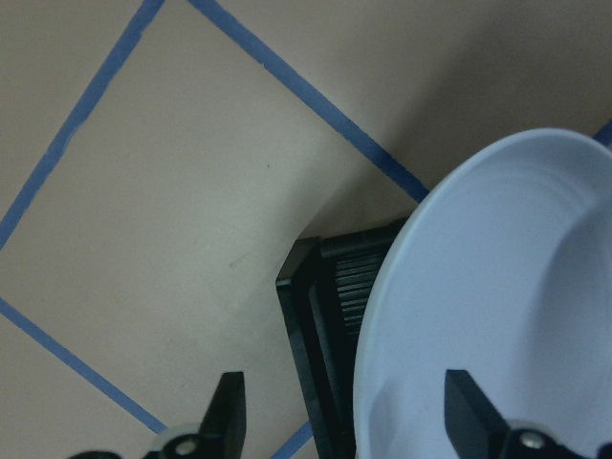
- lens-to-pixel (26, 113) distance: 0.26 meters
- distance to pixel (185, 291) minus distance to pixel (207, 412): 0.15 meters
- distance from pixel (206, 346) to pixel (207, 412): 0.16 meters
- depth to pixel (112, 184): 0.26 meters
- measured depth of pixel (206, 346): 0.28 meters
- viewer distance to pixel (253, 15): 0.23 meters
